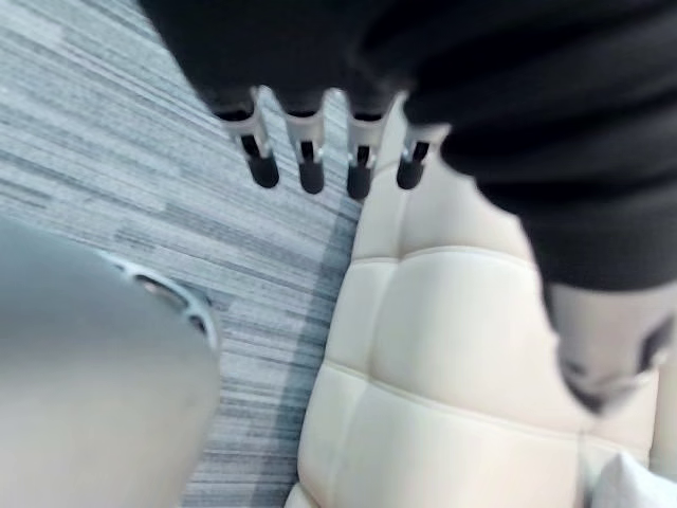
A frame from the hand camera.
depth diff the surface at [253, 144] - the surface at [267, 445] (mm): -458
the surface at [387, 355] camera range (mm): 430
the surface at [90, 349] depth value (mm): 129
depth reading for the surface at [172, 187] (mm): 544
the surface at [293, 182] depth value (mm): 653
